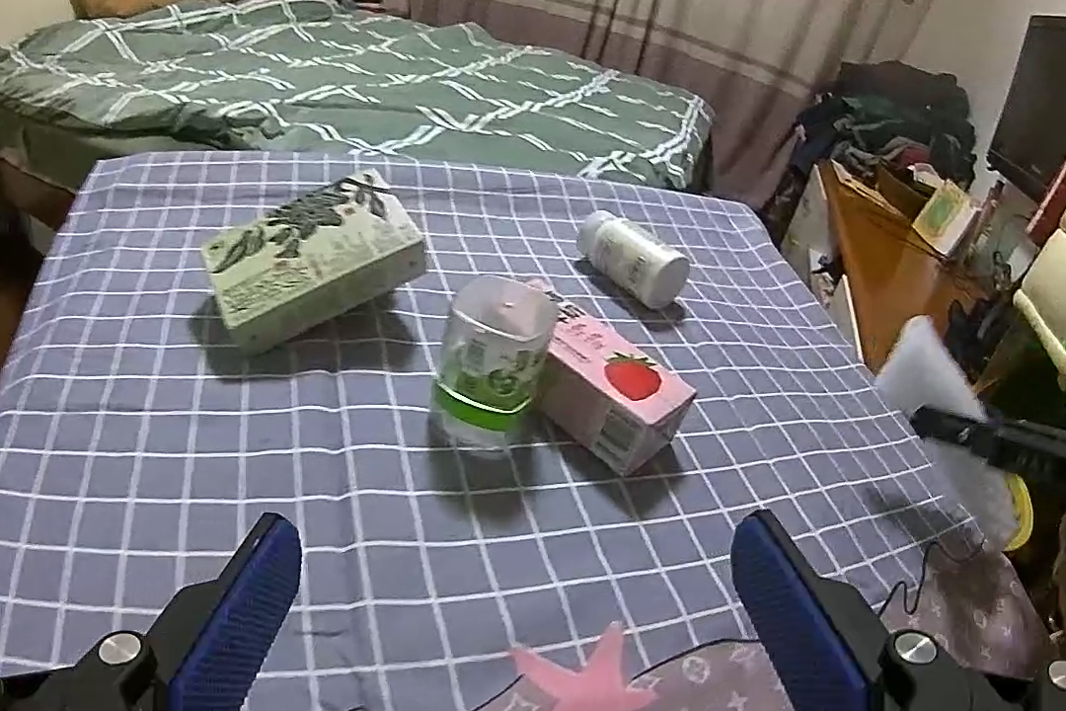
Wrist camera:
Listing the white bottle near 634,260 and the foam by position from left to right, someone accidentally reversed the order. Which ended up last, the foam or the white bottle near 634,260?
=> The white bottle
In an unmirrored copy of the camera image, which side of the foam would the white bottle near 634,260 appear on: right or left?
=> Left
